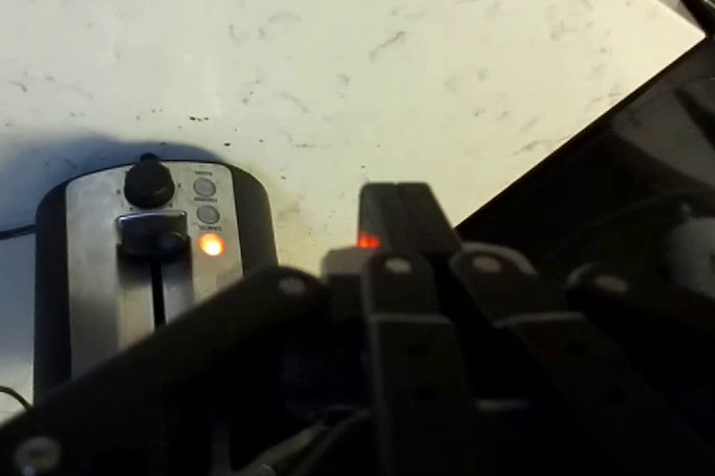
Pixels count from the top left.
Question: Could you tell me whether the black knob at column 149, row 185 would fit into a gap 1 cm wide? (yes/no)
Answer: No

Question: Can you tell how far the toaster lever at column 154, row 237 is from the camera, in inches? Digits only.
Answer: 16.9

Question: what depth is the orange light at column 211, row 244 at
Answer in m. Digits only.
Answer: 0.428

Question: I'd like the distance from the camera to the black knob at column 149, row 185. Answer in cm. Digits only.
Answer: 43.0

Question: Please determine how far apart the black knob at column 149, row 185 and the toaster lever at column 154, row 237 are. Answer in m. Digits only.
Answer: 0.029

